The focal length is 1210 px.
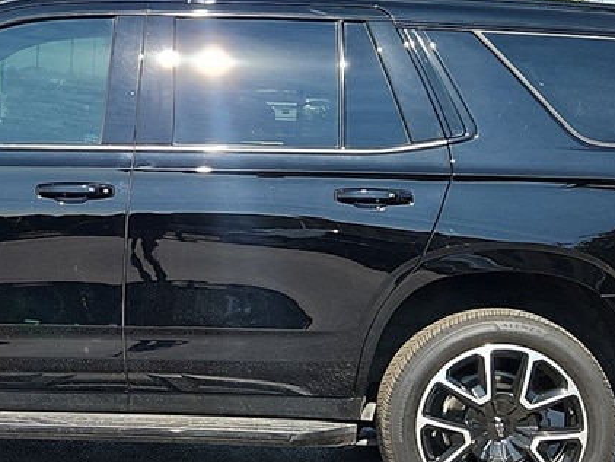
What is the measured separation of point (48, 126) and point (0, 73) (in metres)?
0.27

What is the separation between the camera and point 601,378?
4.28m

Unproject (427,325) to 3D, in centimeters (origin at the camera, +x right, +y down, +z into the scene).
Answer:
(42, 33, 437)

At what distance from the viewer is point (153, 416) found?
13.6 ft

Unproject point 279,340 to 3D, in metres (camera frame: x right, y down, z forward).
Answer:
(-0.10, 0.37, 4.13)

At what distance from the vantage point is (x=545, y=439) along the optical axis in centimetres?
430

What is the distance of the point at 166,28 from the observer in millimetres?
4223

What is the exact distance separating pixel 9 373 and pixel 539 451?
6.02ft

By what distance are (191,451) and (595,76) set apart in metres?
2.23

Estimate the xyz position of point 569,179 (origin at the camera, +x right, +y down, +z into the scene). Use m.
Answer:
(0.87, -0.18, 4.25)

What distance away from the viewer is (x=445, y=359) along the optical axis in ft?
13.8

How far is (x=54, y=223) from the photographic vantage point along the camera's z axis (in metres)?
4.00

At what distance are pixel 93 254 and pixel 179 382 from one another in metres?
0.53

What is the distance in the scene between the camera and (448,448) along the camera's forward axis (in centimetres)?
434

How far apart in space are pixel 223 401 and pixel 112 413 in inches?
15.1

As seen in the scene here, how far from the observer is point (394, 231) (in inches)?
163

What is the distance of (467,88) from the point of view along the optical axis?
170 inches

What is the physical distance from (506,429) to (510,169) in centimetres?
89
